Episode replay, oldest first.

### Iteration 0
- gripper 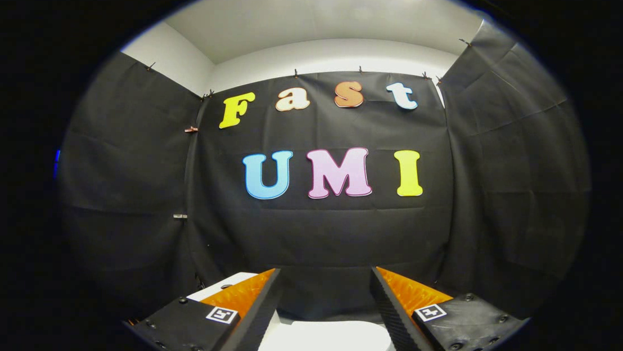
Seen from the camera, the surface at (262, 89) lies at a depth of 4.9 ft.
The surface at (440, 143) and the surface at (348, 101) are 2.4 ft apart.
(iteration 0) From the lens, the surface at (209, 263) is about 3.4 ft away.

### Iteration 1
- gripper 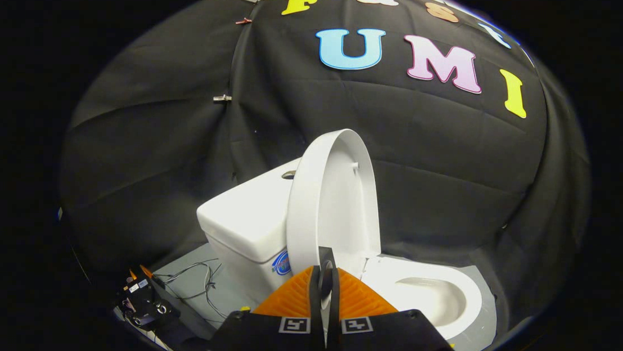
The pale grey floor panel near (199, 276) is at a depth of 2.2 ft.
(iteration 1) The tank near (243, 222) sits 0.6 ft from the camera.
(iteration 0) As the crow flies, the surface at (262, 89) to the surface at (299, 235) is 4.7 ft.
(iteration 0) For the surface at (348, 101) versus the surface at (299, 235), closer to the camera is the surface at (299, 235).
